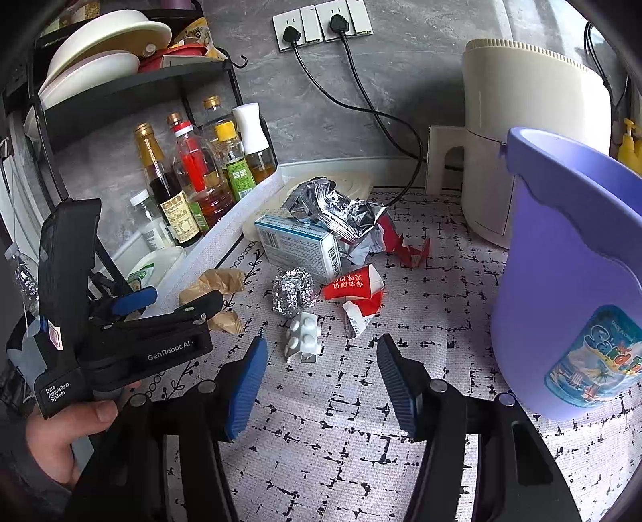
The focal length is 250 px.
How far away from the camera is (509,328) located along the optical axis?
0.433 feet

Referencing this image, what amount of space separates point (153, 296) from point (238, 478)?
19.0cm

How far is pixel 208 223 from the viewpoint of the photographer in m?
0.40

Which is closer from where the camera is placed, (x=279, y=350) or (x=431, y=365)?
(x=431, y=365)

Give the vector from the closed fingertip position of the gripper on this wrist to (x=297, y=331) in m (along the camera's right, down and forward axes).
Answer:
(-0.021, 0.010, 0.074)

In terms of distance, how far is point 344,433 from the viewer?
0.497 feet

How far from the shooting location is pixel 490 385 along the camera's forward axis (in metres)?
0.15

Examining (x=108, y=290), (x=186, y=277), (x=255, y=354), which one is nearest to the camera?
(x=255, y=354)

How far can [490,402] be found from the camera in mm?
66

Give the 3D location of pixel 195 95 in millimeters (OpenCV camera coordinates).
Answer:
(-297, -426, 410)

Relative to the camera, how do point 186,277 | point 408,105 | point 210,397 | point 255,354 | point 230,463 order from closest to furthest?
point 210,397 < point 255,354 < point 230,463 < point 186,277 < point 408,105

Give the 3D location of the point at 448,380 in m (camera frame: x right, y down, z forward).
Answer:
(0.101, 0.082, 0.163)

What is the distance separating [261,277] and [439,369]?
0.747ft

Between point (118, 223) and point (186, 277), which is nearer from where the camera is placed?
point (186, 277)

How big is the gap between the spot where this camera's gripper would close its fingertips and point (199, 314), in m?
0.08

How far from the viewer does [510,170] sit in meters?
0.09

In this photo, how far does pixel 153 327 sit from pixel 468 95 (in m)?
0.37

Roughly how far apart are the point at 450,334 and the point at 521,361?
79 millimetres

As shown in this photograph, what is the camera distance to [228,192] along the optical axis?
15.99 inches

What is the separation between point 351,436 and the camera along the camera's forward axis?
0.15 m

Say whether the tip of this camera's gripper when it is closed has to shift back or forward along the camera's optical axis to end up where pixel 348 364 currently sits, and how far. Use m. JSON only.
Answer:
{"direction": "forward", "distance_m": 0.066}

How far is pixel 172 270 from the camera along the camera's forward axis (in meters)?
0.33

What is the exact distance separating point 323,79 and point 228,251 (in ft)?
1.17

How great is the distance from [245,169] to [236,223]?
10.9 cm

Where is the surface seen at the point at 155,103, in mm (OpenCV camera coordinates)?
(-365, -379, 349)

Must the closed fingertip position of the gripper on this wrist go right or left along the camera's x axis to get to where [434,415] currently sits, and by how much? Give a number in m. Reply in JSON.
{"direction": "right", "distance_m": 0.036}
